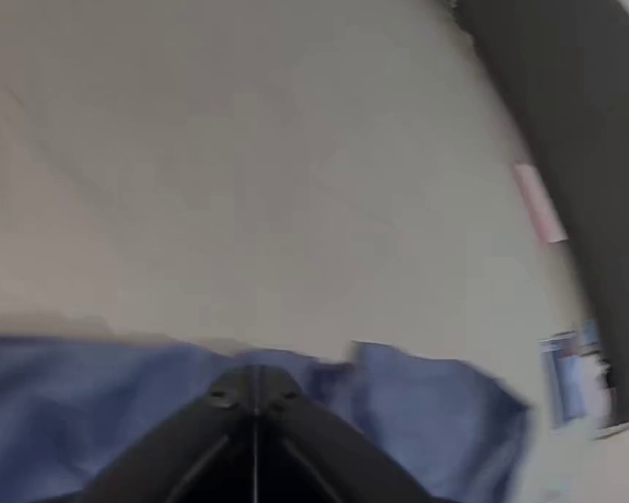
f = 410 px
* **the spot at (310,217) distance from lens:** 34.5cm.
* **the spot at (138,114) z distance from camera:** 25.6cm.
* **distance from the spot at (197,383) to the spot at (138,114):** 18.2cm.
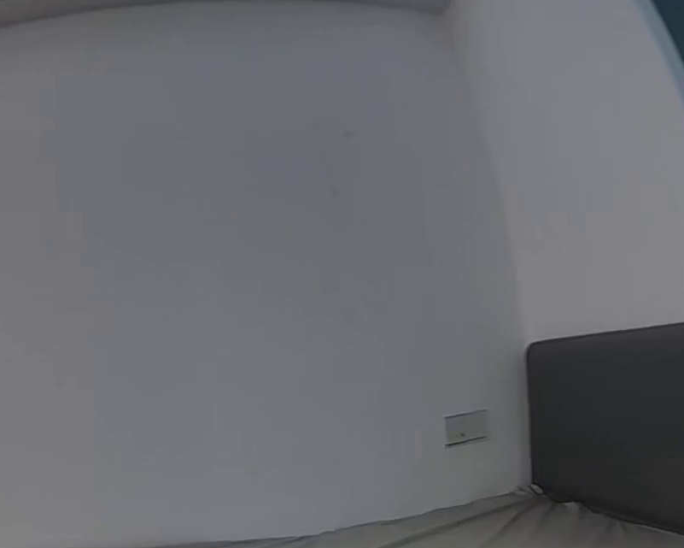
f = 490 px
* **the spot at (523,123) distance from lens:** 164.8cm.
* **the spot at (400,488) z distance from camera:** 144.9cm.
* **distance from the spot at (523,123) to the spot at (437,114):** 32.4cm.
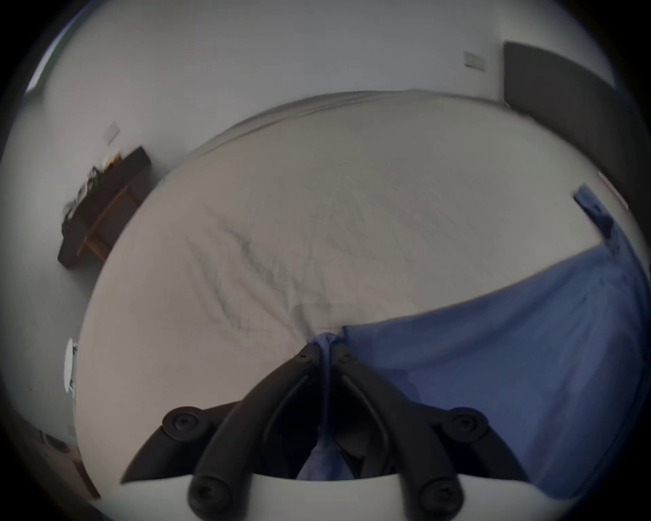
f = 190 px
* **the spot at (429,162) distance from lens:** 21.2cm.
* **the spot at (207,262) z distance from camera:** 19.0cm.
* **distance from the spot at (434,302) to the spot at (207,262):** 22.1cm.
